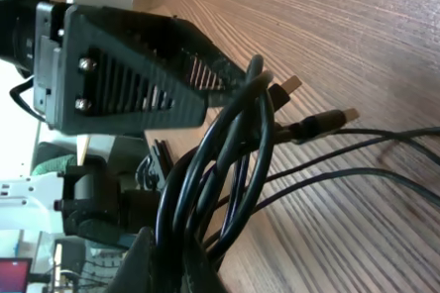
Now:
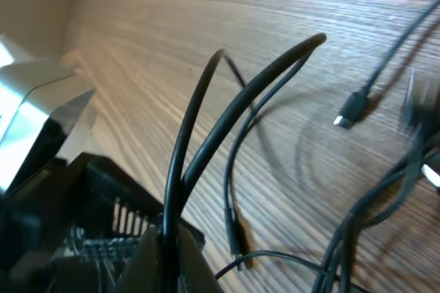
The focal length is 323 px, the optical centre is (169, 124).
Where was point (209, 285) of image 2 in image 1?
on the gripper
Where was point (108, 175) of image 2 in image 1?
moved
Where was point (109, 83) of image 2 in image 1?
hidden
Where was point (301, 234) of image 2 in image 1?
[370, 190]
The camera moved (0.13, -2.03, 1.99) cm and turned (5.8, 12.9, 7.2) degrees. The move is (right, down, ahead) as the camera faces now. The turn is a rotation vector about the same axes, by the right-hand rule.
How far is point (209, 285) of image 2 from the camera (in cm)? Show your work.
Match in image 1: it moves with the camera, so can't triangulate
Depth ≈ 6.1 cm
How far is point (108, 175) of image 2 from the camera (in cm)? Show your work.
Match in image 1: it moved, so can't triangulate
Depth ≈ 17.9 cm
